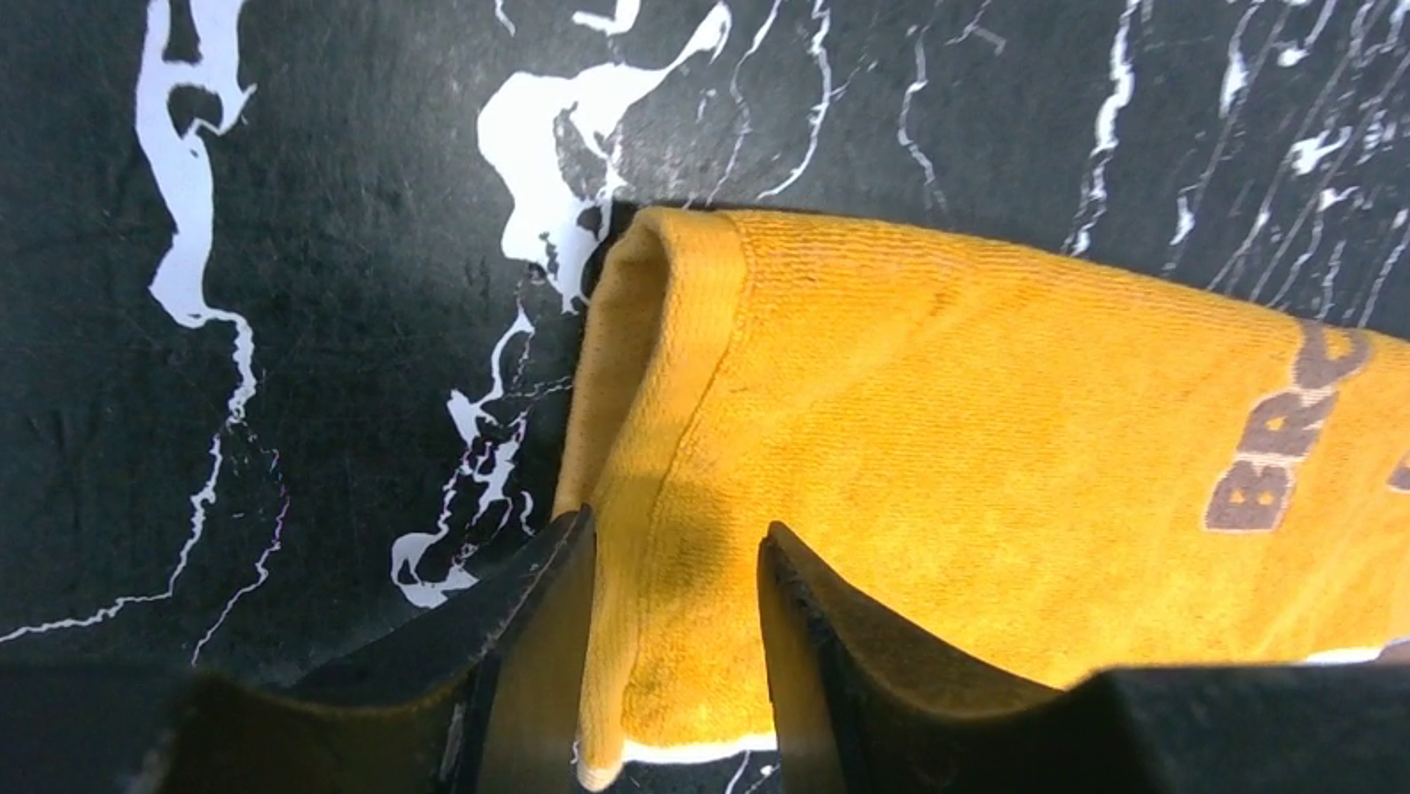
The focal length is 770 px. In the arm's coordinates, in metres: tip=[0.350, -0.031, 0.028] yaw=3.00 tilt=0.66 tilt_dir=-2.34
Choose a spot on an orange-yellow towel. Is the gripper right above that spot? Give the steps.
Orange-yellow towel: pixel (1112, 466)
Where the gripper would land: (669, 527)
Offset right in the picture ≈ 0.128 m
Offset up in the picture ≈ -0.009 m (measured in the arm's xy plane; from this camera angle, the point appears above the landing spot)
Picture right, in the arm's axes = (cos(yaw), sin(yaw)) = (cos(3.00), sin(3.00)) = (-0.990, 0.141)
Picture up, in the arm's axes = (-sin(yaw), cos(yaw)) = (-0.141, -0.990)
Move = offset right × picture right + offset up × picture up = 0.128 × (-0.990, 0.141) + (-0.009) × (-0.141, -0.990) = (-0.125, 0.027) m
Target = tip + move = (0.350, -0.031) + (-0.125, 0.027) = (0.225, -0.004) m
Distance to move = √((-0.125)² + 0.027²) = 0.128 m
Lined up (within 0.02 m)? 0.128 ≥ 0.02, so no
